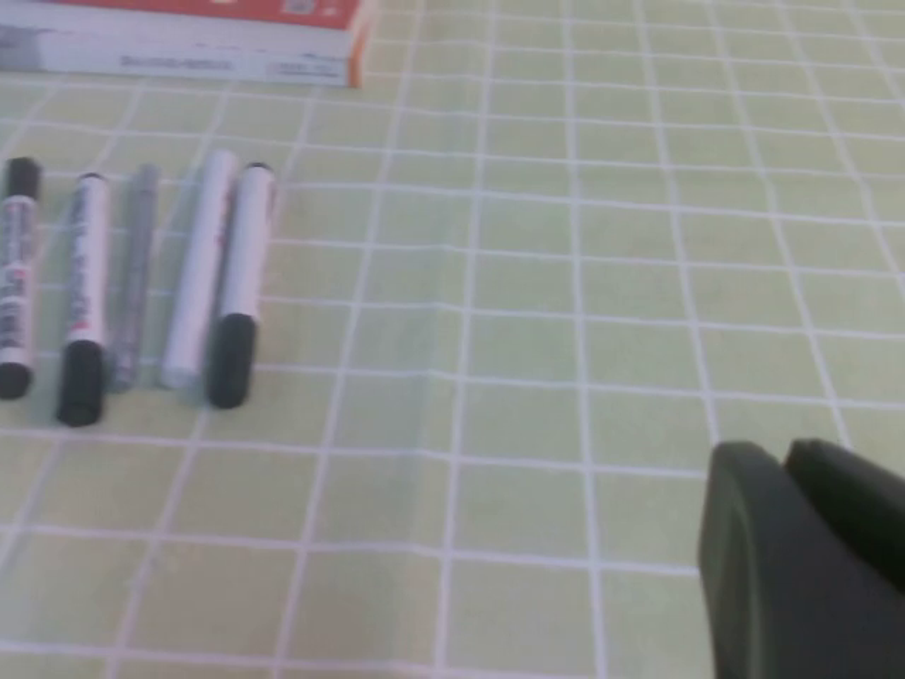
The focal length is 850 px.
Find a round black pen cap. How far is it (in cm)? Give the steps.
Location: (79, 409)
Edges: (78, 427), (84, 340)
Size in pixels = √((84 − 78)² + (427 − 340)²) = 87 px
Real size ≈ 3.4 cm
Distance = focal length × real size / size in pixels = 850 × 3.4 / 87 = 33.2 cm
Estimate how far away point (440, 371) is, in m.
0.34
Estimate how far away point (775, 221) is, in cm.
40.7
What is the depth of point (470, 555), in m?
0.28
